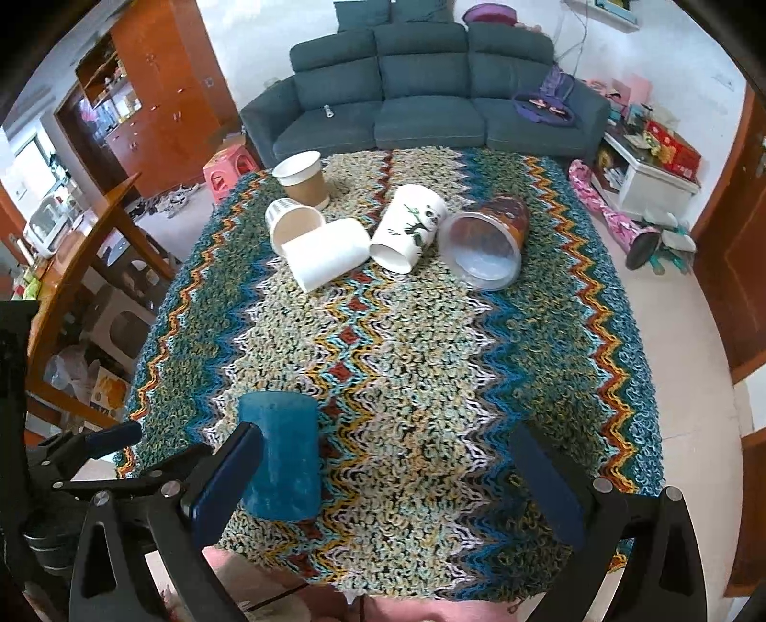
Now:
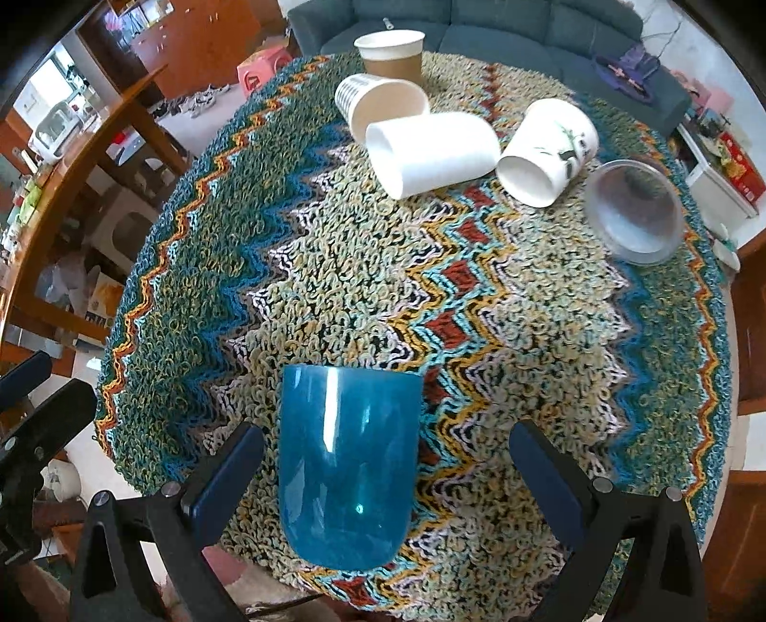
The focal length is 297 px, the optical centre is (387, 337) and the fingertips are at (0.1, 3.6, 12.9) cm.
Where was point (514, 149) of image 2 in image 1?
[376, 238]
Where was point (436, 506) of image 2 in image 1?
[346, 488]
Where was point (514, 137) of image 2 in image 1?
[379, 226]
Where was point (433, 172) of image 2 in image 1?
[322, 273]
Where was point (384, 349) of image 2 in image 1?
[304, 390]
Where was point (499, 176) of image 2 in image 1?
[375, 259]
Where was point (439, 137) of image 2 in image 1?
[324, 246]
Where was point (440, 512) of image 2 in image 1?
[350, 493]
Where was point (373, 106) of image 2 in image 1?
[285, 229]
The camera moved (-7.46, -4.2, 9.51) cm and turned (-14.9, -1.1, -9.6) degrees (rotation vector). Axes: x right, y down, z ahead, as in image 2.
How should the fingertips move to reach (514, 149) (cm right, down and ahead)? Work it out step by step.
Match in image 1: (376, 238)
Lens distortion: too large to triangulate
Estimated depth: about 16.6 cm
Right of the camera: about 9.1 cm
Down from the camera: about -13.4 cm
From the fingertips = (right, down, depth) - fingertips = (9.1, -13.4, 16.6) - (0.1, 3.6, 12.9) = (9.0, -17.0, 3.7) cm
Between the fingers? no
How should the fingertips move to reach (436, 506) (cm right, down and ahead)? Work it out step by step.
Match in image 1: (346, 488)
Lens distortion: significant, but it mostly cancels in the depth
Corrected for the turn = (346, 488) rotated by (14.9, 1.1, 9.6) degrees = (339, 393)
Shift in y = 393 - 506 = -113 px
Pixels from centre = 393 - 337 = 56 px
Depth = (focal length * move down - pixels from centre * move ahead) / shift = (297 * (-4.2) - 56 * 9.51) / (-113) = (-1247.4 - 532.56) / (-113) = -1779.96 / (-113) = 15.8 cm
Right of the camera: about 3.0 cm
Down from the camera: about 10.3 cm
From the fingertips = (right, down, depth) - fingertips = (3.0, 10.3, 15.8) - (0.1, 3.6, 12.9) = (2.9, 6.7, 2.9) cm
Between the fingers? no
